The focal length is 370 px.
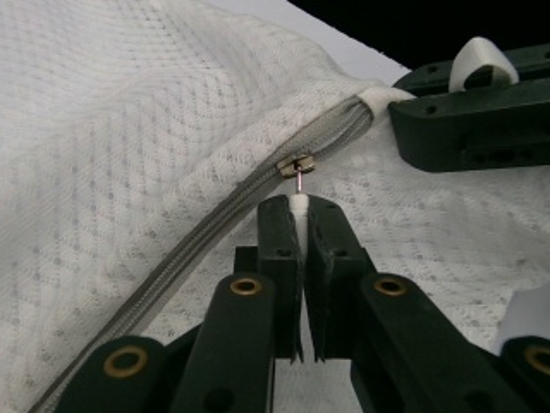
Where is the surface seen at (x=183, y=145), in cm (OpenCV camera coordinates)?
(-3.7, -2.4, 14.7)

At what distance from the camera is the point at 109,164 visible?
135 millimetres

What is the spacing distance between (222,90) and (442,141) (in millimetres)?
96

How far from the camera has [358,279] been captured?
7.3 cm

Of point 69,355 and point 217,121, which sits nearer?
point 69,355

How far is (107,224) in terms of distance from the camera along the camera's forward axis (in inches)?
4.83

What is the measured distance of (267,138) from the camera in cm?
9.8

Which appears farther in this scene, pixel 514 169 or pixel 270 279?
pixel 514 169

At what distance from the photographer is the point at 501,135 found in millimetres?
98

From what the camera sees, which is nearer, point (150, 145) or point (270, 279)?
point (270, 279)

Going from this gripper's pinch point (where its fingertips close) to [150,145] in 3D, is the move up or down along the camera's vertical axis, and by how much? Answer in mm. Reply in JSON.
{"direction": "up", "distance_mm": 31}

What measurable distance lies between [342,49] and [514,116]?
0.146 m

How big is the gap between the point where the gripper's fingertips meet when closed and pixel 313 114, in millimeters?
35

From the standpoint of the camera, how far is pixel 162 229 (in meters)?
0.122

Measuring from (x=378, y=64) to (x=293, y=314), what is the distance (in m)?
0.185

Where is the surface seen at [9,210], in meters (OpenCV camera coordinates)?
(-0.086, 0.001, 0.116)

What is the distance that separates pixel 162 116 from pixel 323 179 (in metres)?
0.074

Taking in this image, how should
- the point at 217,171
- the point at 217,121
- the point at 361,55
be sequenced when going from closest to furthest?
the point at 217,171 → the point at 217,121 → the point at 361,55

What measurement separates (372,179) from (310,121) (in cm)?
4.3

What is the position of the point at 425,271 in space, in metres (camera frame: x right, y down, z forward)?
(0.053, 0.023, 0.134)

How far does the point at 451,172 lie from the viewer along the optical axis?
0.393ft

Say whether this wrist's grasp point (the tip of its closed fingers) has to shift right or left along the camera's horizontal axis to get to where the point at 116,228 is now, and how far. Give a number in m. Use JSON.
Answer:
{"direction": "left", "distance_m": 0.058}

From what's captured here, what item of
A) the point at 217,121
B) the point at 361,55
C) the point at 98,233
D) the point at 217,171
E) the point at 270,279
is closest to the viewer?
the point at 270,279

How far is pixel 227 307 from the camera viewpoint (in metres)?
0.064

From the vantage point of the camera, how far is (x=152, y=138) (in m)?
0.145

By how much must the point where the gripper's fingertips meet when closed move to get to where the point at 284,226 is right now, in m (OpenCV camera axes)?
(-0.002, -0.003, -0.028)

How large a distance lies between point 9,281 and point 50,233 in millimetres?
18
